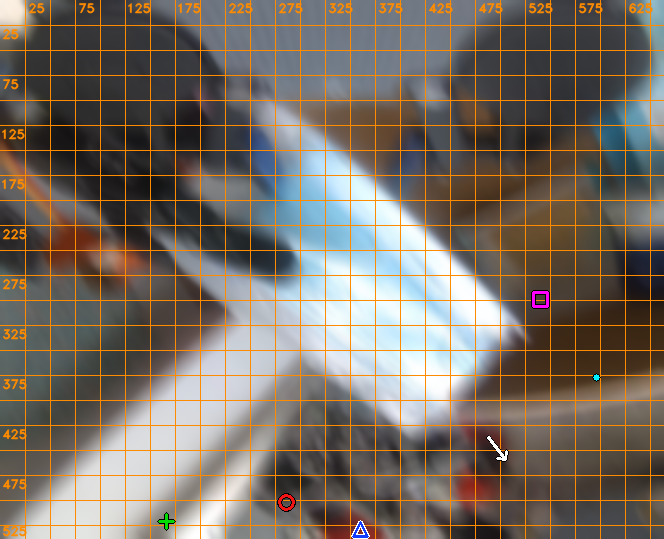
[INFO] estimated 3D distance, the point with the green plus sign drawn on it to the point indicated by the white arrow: 1240 mm
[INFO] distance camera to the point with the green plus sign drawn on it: 595 mm
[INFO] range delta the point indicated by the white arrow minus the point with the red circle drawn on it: 178 mm
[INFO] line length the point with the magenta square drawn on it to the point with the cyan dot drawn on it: 85 mm
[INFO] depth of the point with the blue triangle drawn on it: 879 mm
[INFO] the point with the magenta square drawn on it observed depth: 226 mm
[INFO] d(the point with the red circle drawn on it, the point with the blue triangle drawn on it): 298 mm
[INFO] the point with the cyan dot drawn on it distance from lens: 158 mm
